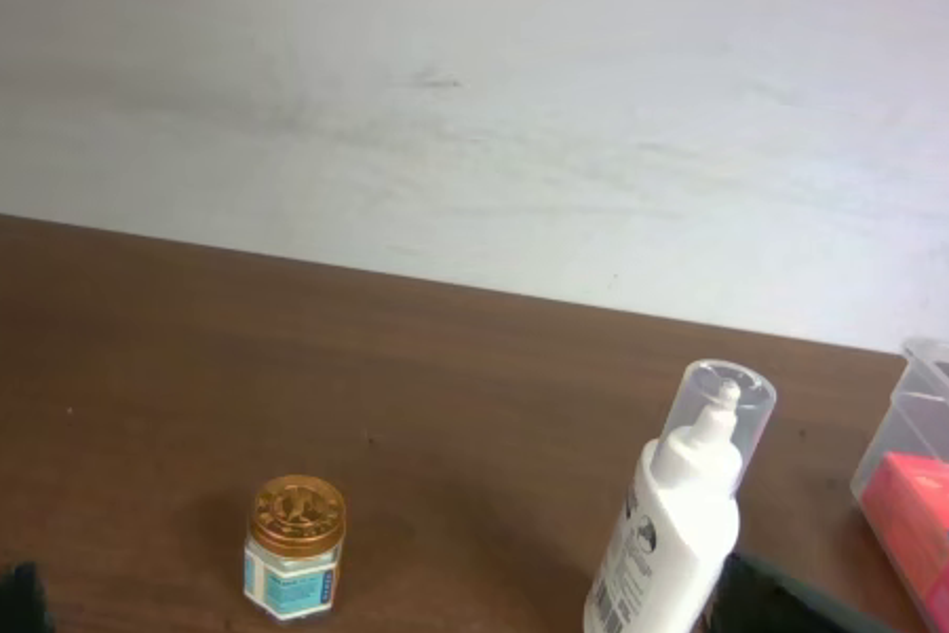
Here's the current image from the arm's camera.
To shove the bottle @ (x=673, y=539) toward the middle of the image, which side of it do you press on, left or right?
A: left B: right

B

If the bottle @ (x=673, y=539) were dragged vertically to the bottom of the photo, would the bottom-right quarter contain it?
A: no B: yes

B

